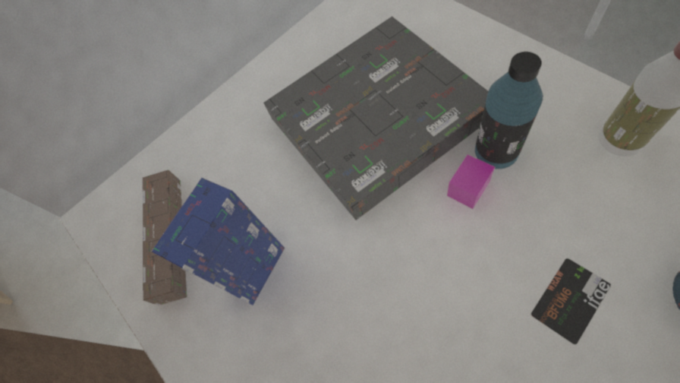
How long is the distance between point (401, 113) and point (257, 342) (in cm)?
35.9

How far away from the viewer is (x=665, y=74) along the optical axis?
1.390ft

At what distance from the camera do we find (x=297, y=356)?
495 millimetres

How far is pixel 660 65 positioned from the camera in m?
0.43

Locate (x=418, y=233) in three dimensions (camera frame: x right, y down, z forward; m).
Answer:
(0.104, 0.056, 0.536)

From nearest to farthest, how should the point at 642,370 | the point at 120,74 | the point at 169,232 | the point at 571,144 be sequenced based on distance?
the point at 169,232, the point at 642,370, the point at 571,144, the point at 120,74

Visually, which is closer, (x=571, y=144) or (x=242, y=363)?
(x=242, y=363)

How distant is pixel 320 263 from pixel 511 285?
239 mm

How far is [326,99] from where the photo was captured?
1.983 ft

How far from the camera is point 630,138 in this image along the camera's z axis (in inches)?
19.81

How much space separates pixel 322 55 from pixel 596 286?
0.53 metres

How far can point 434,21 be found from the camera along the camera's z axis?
27.41 inches

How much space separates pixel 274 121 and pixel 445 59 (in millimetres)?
280

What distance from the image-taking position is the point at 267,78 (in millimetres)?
703

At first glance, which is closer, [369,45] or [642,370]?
[642,370]

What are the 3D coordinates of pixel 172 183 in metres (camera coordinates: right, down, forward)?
(-0.250, -0.012, 0.607)

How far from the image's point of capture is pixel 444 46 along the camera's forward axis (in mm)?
668
